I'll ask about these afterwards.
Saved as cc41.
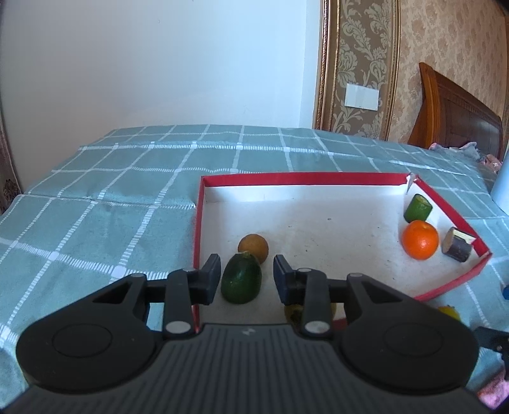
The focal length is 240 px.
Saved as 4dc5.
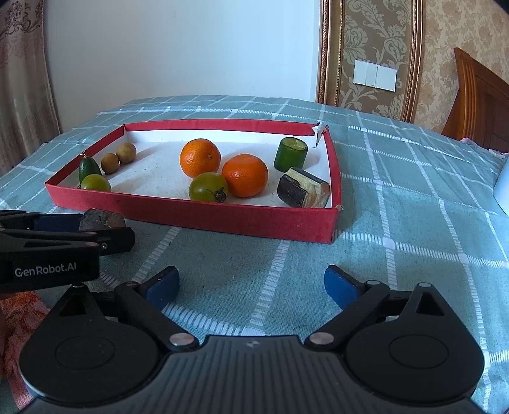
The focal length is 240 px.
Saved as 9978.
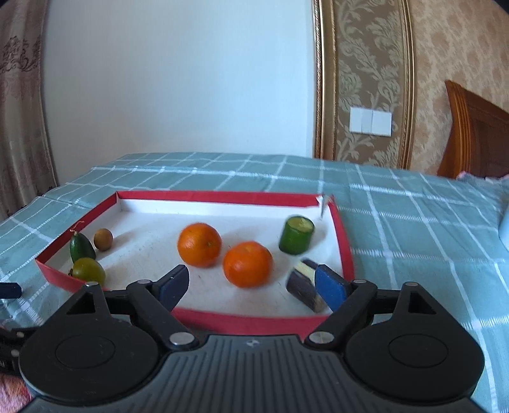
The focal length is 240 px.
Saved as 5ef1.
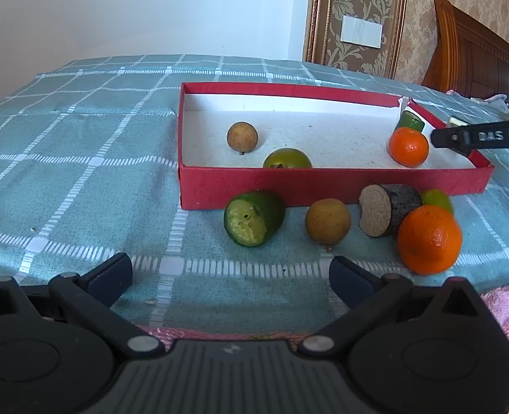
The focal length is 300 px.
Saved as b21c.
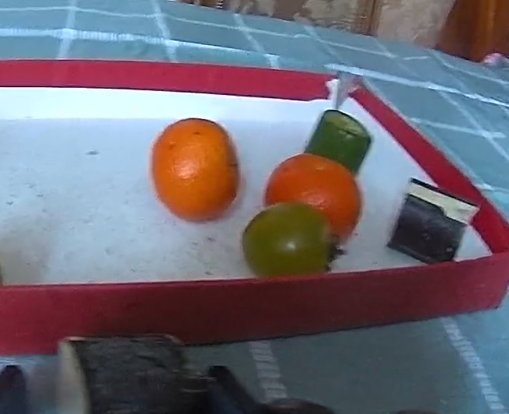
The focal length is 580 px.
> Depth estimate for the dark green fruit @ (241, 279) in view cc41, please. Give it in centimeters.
approximately 15.5 centimeters
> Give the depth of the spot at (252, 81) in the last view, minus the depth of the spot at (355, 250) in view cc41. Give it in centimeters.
14.1 centimeters
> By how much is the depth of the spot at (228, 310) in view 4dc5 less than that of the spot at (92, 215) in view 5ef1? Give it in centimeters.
4.1 centimeters
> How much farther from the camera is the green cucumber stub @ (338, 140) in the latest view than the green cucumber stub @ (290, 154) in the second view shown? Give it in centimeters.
5.8 centimeters
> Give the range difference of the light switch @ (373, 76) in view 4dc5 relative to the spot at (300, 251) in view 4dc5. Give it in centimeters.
approximately 49.2 centimeters
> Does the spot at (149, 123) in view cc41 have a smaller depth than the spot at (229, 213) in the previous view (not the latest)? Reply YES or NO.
NO
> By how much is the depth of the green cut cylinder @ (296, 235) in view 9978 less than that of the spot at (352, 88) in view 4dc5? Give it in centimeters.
47.0 centimeters
